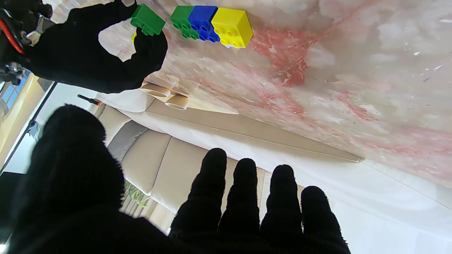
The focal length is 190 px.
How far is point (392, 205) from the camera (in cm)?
40.5
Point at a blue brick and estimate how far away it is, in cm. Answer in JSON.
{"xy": [203, 13], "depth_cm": 20.2}
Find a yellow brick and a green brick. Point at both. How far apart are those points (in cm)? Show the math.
Yellow brick: pixel (233, 30), depth ≈ 18.9 cm
Green brick: pixel (146, 20), depth ≈ 24.1 cm
Difference in the image plane ≈ 11.5 cm
Depth difference = 24.1 - 18.9 = 5.2 cm
Distance = √(difference in the image plane² + depth difference²) = √(11.5² + 5.2²) = 12.6 cm
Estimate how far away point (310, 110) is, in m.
0.339
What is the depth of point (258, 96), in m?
0.386
